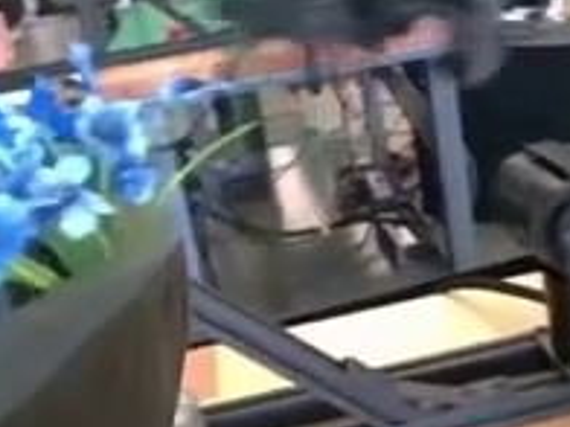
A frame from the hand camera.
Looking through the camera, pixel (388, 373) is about 65.2 cm away.
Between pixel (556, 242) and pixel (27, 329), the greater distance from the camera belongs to pixel (556, 242).
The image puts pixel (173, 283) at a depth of 9.9 cm.
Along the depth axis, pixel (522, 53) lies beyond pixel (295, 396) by 193.2 cm.
